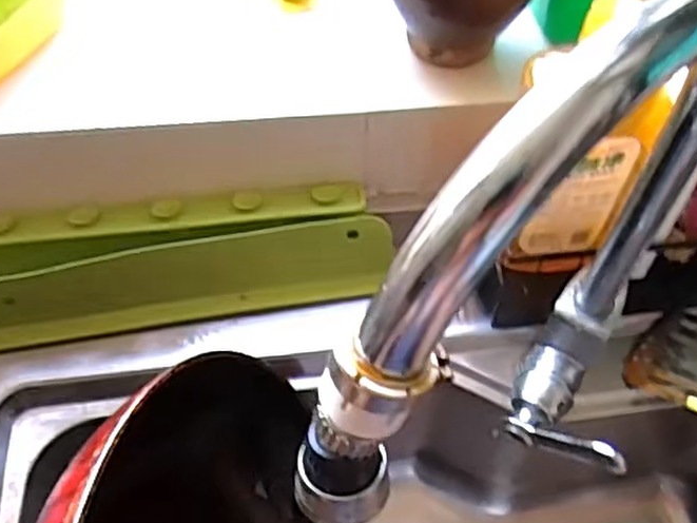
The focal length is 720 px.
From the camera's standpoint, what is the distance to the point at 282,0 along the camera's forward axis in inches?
22.29

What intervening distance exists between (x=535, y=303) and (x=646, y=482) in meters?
0.285

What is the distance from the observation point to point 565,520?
689 millimetres

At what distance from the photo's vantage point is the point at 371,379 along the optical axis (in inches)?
8.37

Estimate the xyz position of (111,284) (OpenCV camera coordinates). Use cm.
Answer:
(-17.7, 1.7, 56.5)

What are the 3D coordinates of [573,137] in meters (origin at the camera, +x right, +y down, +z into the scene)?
(0.063, -0.034, 0.196)

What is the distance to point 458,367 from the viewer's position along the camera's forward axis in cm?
59.4

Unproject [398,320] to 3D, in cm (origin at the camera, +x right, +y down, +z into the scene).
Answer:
(1.5, 1.7, 21.1)

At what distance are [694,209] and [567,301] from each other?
15.0 centimetres

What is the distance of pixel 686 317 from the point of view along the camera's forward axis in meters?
0.570

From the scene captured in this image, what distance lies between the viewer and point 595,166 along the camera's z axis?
43.8 centimetres

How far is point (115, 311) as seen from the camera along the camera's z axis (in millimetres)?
599

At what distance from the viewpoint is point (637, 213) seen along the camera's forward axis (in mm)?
376

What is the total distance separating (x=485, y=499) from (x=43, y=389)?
16.18 inches

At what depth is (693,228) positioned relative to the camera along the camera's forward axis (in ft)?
1.715
